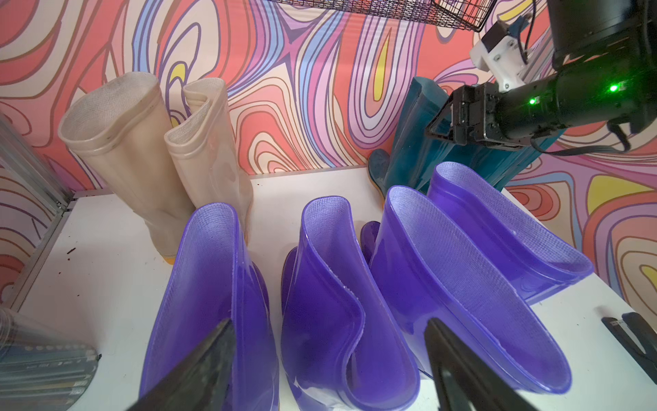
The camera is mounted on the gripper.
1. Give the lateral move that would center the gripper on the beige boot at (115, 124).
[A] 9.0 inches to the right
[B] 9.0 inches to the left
B
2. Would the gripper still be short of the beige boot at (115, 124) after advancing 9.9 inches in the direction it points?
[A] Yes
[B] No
B
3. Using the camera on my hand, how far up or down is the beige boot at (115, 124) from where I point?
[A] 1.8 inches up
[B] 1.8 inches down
A
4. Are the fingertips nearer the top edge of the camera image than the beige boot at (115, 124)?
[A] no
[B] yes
A
